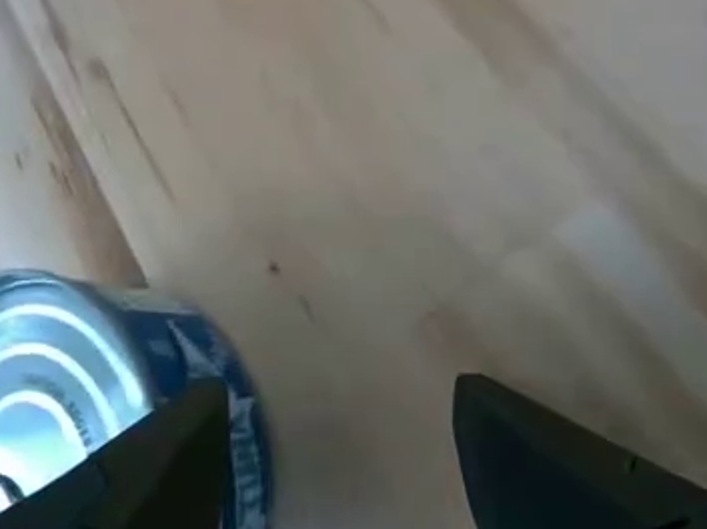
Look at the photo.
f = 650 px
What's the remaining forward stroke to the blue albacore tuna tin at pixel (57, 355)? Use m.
0.014m
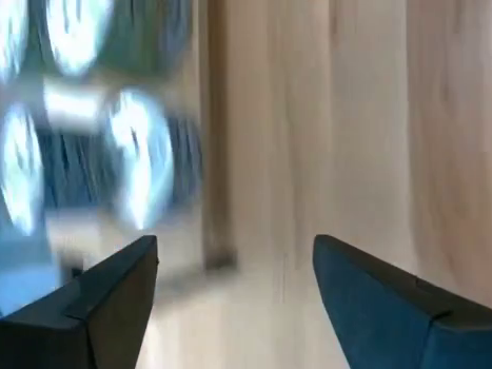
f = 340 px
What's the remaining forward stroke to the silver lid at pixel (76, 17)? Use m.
0.130m
